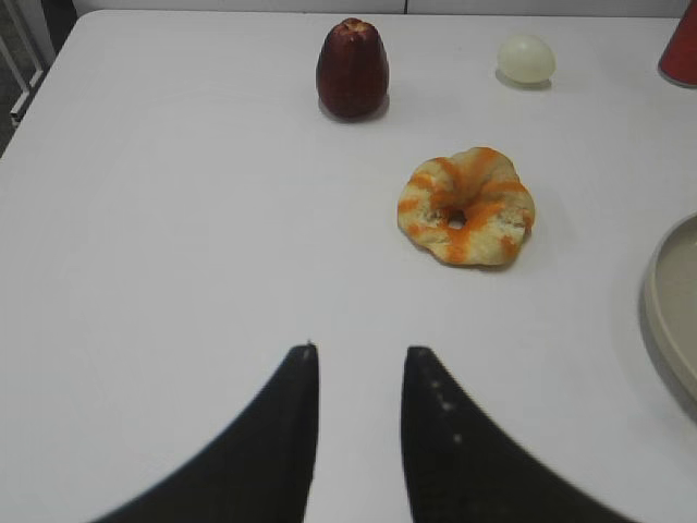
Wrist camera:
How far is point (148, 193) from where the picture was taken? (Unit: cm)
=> 42.9
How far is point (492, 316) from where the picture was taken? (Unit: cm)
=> 37.4
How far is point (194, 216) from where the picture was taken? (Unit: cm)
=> 41.7
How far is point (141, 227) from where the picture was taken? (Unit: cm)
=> 40.7
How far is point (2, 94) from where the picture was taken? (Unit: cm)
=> 148.6
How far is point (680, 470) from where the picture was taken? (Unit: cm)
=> 32.1
